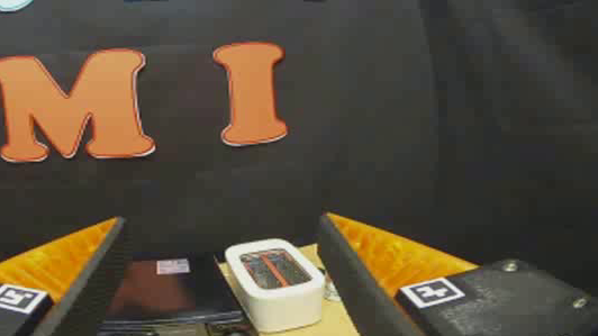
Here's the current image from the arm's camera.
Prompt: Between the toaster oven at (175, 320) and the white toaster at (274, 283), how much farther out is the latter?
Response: 11.3 centimeters

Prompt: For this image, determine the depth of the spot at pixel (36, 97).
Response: 68.4 centimeters

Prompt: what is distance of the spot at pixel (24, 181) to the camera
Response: 71.8 centimeters

